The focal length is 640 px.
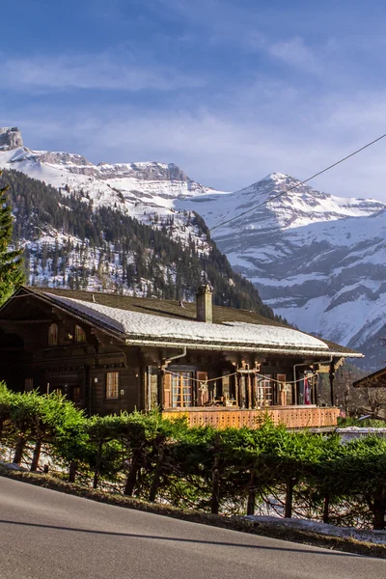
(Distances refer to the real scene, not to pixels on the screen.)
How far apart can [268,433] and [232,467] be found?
843mm

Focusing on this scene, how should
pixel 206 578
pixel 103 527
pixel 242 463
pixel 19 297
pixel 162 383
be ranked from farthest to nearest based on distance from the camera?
pixel 19 297
pixel 162 383
pixel 242 463
pixel 103 527
pixel 206 578

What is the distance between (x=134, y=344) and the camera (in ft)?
75.3

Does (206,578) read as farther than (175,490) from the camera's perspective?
No

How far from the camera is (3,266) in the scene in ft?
116

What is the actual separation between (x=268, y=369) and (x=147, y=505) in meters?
20.4

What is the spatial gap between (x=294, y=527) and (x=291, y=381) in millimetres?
21677

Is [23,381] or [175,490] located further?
[23,381]

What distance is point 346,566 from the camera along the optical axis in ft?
24.3

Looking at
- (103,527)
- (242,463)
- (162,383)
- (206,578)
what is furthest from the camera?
(162,383)

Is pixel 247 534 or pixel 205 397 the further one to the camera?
pixel 205 397

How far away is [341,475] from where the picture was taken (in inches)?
382

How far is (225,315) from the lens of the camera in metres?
34.9

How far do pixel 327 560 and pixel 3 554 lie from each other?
12.5 ft

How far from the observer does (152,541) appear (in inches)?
320

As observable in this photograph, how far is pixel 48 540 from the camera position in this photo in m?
7.84

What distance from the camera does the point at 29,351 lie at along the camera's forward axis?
29.7m

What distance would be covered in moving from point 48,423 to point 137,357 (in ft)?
35.9

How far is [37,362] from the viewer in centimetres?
3019

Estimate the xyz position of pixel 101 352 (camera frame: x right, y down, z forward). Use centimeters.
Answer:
(-372, 258, 2627)

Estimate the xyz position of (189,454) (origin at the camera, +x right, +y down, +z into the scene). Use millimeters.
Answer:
(-59, 2889, 11227)

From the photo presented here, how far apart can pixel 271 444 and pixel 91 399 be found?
1726cm

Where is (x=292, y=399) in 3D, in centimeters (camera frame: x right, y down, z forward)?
(496, 544, 3197)
